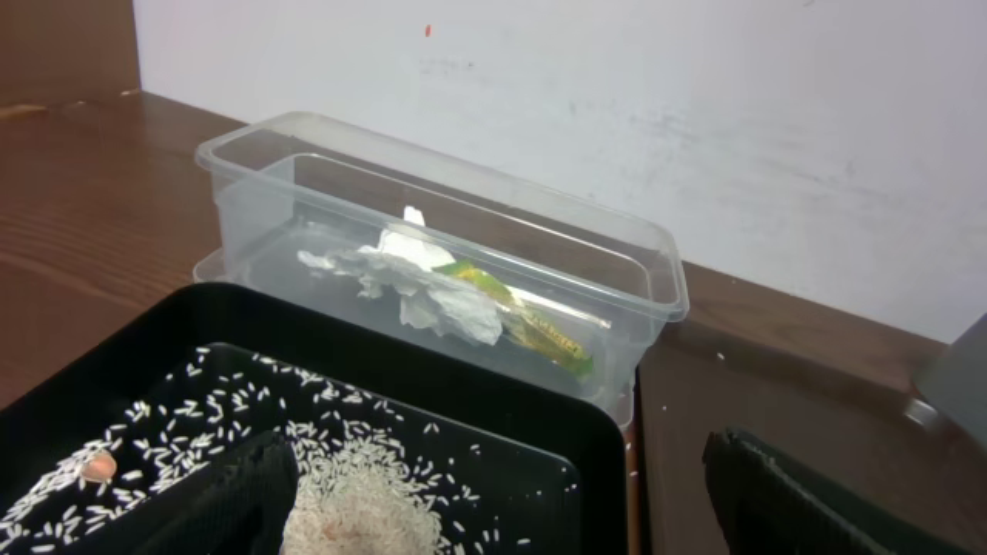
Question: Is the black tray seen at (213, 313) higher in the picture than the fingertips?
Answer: yes

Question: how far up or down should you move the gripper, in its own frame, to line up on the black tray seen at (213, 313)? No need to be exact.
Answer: down 8 cm

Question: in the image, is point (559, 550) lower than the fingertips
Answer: yes

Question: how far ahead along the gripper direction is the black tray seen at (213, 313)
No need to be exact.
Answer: 20 cm

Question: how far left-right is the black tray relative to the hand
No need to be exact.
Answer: left 18 cm

